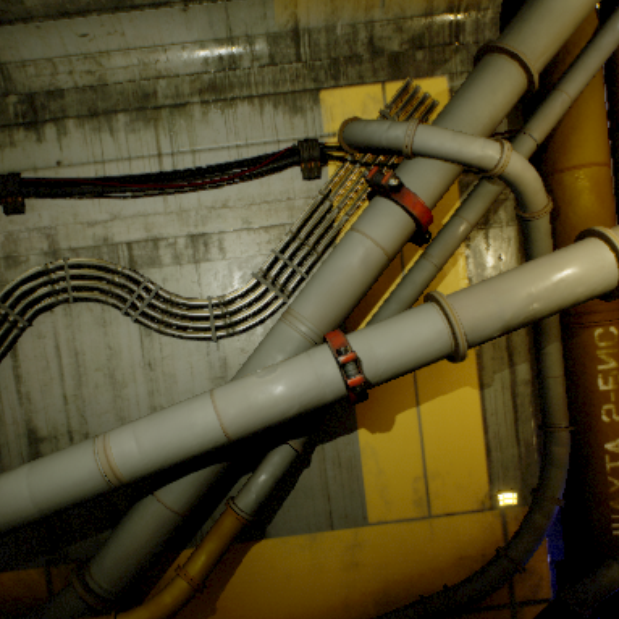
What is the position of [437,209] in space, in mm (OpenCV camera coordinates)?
(1297, -984, 5534)

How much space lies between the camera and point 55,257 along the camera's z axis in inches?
207

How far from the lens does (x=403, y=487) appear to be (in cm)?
528

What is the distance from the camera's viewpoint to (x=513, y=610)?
5242mm

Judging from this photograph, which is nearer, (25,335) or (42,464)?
(42,464)

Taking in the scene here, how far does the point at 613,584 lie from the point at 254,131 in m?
5.59

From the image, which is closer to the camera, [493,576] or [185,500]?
[185,500]

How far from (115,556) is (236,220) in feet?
11.3

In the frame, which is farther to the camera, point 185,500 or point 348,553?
point 348,553

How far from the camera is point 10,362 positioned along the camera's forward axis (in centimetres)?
516

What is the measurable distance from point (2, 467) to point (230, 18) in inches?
197

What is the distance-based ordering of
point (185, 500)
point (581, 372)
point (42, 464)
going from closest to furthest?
point (42, 464) → point (185, 500) → point (581, 372)

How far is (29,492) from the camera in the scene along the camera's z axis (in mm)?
3904

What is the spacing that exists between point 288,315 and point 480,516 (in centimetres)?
298

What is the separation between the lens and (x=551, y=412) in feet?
17.0

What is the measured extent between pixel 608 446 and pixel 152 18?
6069mm

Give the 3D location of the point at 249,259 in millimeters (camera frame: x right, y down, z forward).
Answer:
(-622, -478, 5383)

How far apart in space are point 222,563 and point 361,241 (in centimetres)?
355

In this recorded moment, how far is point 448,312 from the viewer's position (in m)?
4.16

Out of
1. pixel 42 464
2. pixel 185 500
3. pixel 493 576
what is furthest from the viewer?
pixel 493 576

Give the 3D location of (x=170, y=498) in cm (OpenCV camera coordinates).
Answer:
(-125, 171, 442)

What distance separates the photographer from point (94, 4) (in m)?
4.92

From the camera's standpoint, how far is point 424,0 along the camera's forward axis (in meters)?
5.48
